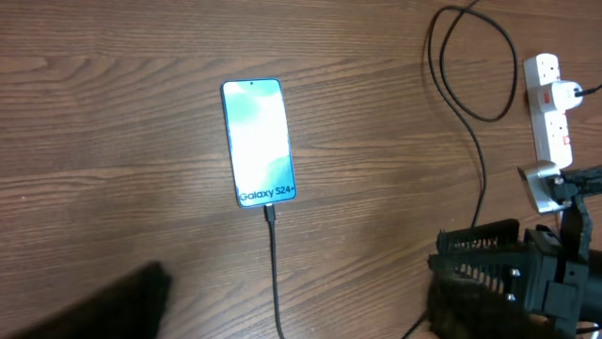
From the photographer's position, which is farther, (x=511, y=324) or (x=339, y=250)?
(x=339, y=250)

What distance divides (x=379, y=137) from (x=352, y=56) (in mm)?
125

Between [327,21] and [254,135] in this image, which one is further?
[327,21]

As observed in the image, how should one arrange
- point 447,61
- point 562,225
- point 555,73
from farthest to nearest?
point 555,73, point 447,61, point 562,225

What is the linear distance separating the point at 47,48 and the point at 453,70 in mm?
554

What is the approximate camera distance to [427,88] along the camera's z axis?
1.587 feet

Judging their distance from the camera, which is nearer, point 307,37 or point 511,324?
point 511,324

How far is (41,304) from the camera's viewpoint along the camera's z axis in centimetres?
31.4

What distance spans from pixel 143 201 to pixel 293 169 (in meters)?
0.18

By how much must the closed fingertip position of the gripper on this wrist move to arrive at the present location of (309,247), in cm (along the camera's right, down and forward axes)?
(1.2, 6.9, 31.5)

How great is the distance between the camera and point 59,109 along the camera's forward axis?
0.32 m

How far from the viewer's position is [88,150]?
0.33 metres

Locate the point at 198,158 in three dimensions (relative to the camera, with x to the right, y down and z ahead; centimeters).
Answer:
(-12.4, -1.4, 36.8)

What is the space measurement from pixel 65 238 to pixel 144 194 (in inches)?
3.49

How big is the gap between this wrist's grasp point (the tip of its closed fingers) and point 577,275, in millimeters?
242

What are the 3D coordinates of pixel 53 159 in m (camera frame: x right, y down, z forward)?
(-0.263, -0.011, 0.321)

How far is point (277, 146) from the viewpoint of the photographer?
15.45 inches

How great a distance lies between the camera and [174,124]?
36.1 centimetres

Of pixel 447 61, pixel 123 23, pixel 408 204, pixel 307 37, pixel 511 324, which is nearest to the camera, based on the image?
pixel 511 324

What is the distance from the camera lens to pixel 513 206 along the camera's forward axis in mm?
536

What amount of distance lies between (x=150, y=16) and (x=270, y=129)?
191 millimetres

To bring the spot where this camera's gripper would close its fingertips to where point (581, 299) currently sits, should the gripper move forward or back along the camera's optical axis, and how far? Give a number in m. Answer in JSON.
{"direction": "forward", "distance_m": 0.125}

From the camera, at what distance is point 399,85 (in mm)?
466

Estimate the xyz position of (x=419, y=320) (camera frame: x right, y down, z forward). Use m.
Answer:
(0.179, 0.229, 0.463)

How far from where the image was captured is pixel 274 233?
1.284ft

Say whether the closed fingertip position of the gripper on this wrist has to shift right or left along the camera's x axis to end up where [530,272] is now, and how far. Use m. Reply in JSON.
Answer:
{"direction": "right", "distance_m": 0.175}

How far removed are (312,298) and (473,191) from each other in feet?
1.05
